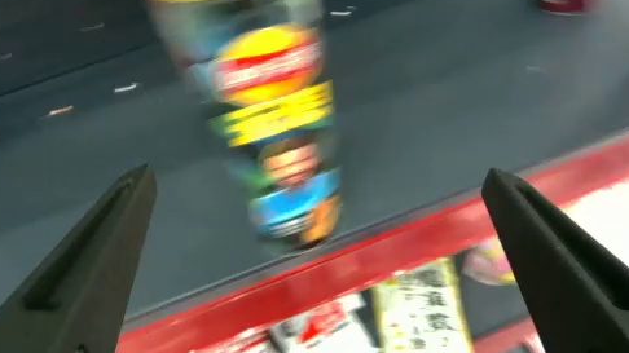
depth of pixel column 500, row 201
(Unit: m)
Close to 0.120 m.

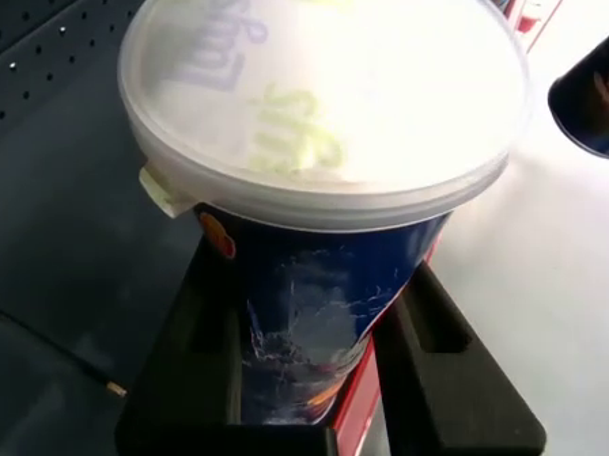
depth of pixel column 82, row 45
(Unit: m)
Close to 0.358 m.

